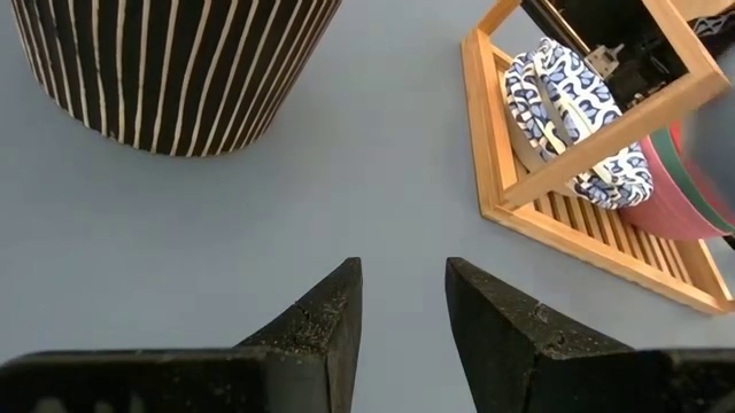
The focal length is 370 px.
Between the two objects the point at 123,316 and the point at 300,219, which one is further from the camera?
the point at 300,219

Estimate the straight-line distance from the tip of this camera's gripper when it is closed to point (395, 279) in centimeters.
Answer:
12.9

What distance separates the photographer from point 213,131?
0.185 metres

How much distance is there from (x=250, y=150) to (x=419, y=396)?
0.173m

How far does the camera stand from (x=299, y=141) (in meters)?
0.246

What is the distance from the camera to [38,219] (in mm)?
155

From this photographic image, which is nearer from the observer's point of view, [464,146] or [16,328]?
[16,328]

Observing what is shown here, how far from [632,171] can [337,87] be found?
323mm

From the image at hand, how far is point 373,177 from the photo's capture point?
0.266 meters

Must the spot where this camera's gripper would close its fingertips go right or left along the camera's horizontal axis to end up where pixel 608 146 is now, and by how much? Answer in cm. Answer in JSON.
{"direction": "right", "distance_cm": 14.3}

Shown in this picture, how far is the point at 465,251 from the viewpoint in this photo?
28.0cm

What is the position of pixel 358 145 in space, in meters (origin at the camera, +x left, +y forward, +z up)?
(0.009, 0.273, 0.047)

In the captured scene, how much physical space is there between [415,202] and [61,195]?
0.671 feet

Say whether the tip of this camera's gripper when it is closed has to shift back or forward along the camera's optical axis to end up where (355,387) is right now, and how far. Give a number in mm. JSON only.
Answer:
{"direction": "forward", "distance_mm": 83}

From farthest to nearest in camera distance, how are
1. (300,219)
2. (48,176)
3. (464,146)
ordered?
(464,146)
(300,219)
(48,176)

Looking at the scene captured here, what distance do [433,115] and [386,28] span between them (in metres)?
0.106

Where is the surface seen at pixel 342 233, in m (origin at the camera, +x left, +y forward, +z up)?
(0.017, 0.231, -0.015)

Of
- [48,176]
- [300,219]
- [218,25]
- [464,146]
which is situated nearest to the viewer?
[218,25]

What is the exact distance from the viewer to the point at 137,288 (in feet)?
0.533

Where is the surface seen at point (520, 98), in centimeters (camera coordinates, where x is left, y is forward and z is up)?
(-13.4, 33.2, 10.0)

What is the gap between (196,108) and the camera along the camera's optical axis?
16.6 cm

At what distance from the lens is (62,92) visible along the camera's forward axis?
0.539ft

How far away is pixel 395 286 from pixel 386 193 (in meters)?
0.068

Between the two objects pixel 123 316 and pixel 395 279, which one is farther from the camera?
pixel 395 279

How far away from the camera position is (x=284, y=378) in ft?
0.129

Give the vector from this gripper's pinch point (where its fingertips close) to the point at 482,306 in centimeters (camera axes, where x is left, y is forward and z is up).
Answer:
(-1.4, -3.1, -0.1)

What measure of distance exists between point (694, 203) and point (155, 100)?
1.601 feet
